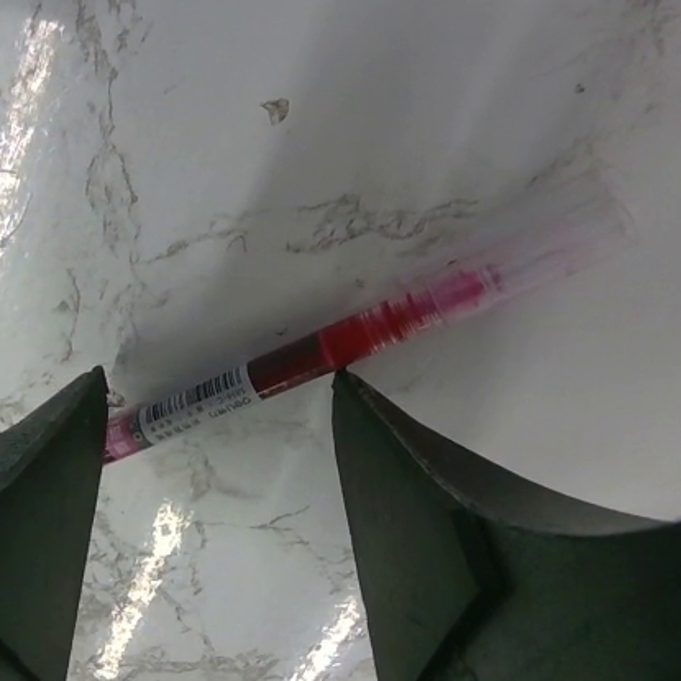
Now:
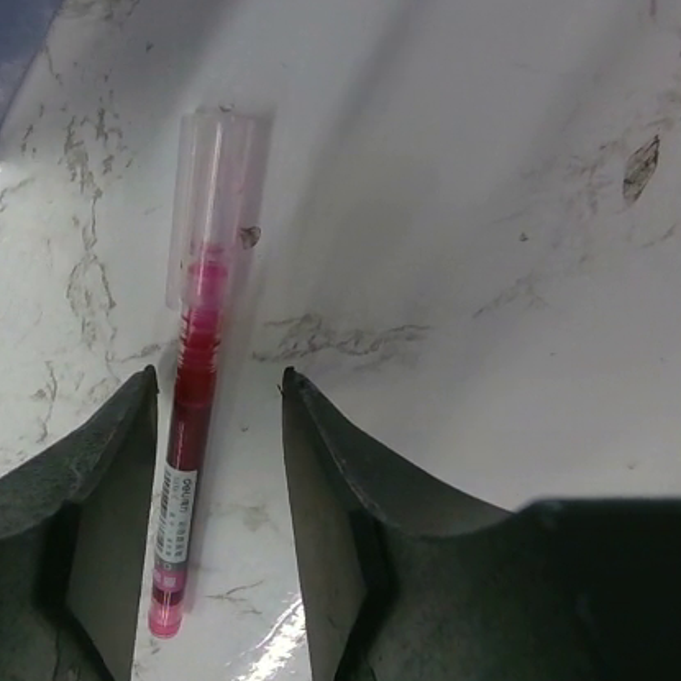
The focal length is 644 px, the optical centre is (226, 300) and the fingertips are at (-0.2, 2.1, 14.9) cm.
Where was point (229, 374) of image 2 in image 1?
[262, 270]
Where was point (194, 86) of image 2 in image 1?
out of view
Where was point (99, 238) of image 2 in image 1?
[117, 125]
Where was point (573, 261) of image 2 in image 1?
[638, 113]
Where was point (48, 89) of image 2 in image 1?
out of view
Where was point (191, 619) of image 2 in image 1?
[233, 553]
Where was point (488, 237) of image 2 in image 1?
[539, 91]
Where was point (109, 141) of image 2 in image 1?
[122, 14]
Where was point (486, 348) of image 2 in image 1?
[543, 222]
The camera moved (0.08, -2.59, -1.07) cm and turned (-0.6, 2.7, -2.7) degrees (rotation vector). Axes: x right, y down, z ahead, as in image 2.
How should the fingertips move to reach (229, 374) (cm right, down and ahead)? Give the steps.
In image 1: (262, 270)
Lens distortion: small
Without the rotation = (262, 270) rotated by (0.6, -2.7, 2.7) degrees = (233, 264)
Parallax in y = 264 - 374 = -110 px
Pixels from centre = 264 - 300 = -36 px
Depth = (focal length * move down - pixels from centre * move ahead) / parallax = (644 * (-2.59) - (-36) * (-1.07)) / (-110) = (-1667.96 - 38.52) / (-110) = -1706.48 / (-110) = 15.5 cm
Right of the camera = (x - centre x) * depth / focal length = (229 - 226) * 15.5 / 644 = 0.1 cm
Down from the camera = (y - centre y) * depth / focal length = (374 - 300) * 15.5 / 644 = 1.8 cm
From the fingertips = (right, down, depth) - fingertips = (0.1, 1.8, 15.5) - (-0.2, 2.1, 14.9) = (0.3, -0.3, 0.6) cm
Between the fingers? maybe
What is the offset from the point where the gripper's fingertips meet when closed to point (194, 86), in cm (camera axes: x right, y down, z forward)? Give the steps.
In image 1: out of view, so can't triangulate
Estimated depth: about 13.1 cm
Right of the camera = (x - centre x) * depth / focal length = (194 - 226) * 13.1 / 644 = -0.7 cm
Down from the camera = (y - centre y) * depth / focal length = (86 - 300) * 13.1 / 644 = -4.4 cm
From the fingertips = (right, down, depth) - fingertips = (-0.7, -4.4, 13.1) - (-0.2, 2.1, 14.9) = (-0.5, -6.5, -1.8) cm
Between the fingers? no
